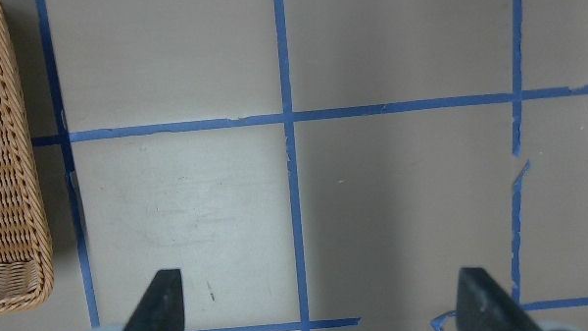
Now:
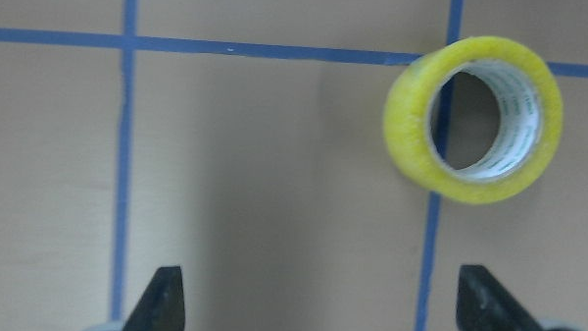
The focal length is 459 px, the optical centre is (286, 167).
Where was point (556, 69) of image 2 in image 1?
out of view
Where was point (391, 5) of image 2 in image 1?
out of view
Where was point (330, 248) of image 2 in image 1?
[442, 13]
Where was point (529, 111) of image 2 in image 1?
out of view
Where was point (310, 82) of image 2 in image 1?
out of view
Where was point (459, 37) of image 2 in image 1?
out of view
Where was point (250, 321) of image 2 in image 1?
[387, 79]
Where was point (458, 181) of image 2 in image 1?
out of view
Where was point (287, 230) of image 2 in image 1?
[408, 3]
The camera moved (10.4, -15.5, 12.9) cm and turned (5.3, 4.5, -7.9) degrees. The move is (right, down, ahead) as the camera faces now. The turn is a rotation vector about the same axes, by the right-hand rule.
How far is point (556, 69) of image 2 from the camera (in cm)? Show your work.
Match in image 1: out of view, so can't triangulate
Estimated depth ≈ 35.4 cm
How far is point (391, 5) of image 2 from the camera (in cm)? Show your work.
Match in image 1: out of view, so can't triangulate
Estimated depth ≈ 34.0 cm
